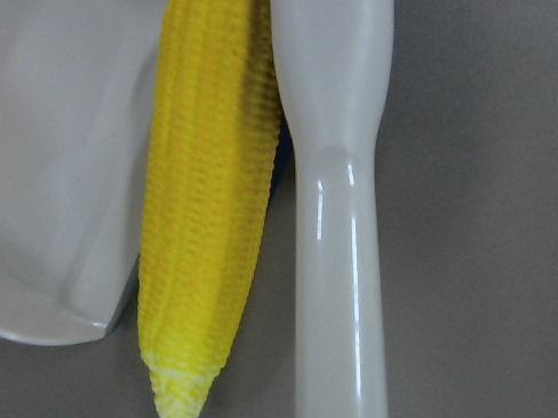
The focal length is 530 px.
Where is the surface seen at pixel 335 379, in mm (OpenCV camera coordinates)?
(15, 44, 135)

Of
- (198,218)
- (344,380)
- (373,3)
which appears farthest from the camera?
(198,218)

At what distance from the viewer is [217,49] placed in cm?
18.1

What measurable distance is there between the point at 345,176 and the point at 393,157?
91mm

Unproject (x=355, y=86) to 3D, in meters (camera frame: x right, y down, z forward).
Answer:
(0.022, -0.035, 0.150)

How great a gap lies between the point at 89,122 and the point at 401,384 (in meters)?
0.180

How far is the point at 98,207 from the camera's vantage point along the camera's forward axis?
0.234m

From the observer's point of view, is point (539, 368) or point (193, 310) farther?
point (539, 368)

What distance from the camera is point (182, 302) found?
0.190m

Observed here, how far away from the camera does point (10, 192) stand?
23.7 centimetres

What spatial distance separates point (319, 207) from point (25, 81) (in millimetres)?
162

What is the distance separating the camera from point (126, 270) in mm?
233

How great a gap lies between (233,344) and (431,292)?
9.1 cm

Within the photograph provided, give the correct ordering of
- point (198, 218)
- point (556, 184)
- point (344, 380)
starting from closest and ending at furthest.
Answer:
point (344, 380), point (198, 218), point (556, 184)

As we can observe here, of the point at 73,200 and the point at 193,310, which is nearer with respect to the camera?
the point at 193,310

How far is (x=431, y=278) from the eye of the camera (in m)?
0.230

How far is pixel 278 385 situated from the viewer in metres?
0.235

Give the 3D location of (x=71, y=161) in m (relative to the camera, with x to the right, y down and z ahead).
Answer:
(-0.091, -0.021, 0.235)

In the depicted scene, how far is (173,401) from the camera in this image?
0.196 m

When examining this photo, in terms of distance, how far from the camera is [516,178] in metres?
0.227

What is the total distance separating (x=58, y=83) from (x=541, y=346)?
0.241 m

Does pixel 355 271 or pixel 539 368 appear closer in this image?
pixel 355 271

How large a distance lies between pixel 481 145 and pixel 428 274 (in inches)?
2.39
